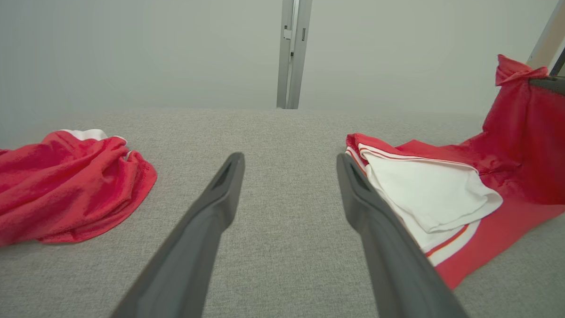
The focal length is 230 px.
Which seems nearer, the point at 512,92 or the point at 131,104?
the point at 512,92

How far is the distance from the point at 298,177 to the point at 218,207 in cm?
21.7

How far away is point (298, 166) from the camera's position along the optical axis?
1.018ft

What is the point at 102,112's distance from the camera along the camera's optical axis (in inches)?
16.71

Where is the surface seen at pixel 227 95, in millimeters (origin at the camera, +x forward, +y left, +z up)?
(767, 187, 215)

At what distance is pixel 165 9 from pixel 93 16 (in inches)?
7.65

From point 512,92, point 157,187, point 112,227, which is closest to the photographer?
point 112,227

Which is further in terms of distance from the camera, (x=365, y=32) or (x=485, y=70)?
(x=485, y=70)

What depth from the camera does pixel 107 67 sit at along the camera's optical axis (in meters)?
0.66

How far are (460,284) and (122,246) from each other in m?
0.31

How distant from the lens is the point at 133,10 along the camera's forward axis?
588 mm

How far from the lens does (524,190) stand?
0.29m

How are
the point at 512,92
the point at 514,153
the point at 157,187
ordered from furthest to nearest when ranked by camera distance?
the point at 514,153 > the point at 512,92 > the point at 157,187

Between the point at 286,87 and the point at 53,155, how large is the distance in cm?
65.3

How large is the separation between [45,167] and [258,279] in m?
0.24

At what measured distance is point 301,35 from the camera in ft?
2.24

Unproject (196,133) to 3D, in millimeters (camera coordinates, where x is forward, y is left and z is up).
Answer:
(362, 137, 41)

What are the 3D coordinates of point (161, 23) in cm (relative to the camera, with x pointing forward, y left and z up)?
(61.8, 34.2, 38.1)

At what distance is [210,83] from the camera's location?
0.73 m

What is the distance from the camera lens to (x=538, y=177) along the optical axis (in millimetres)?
281

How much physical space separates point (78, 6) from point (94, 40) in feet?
0.29

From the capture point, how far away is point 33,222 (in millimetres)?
184

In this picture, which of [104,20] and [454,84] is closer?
[104,20]
